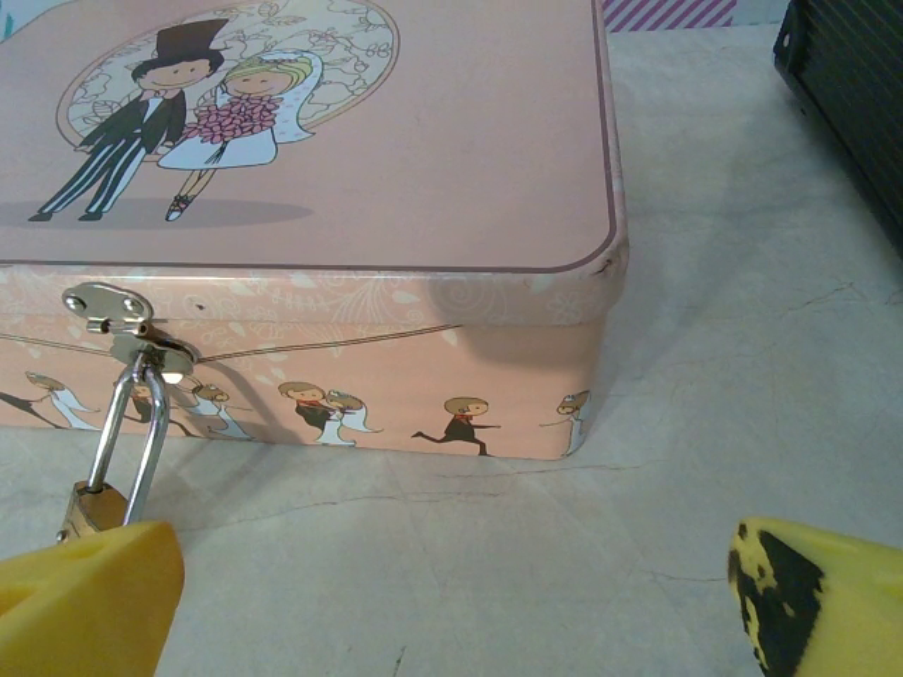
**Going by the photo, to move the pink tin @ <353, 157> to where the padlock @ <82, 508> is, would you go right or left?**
left

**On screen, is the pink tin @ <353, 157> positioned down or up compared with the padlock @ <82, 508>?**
up

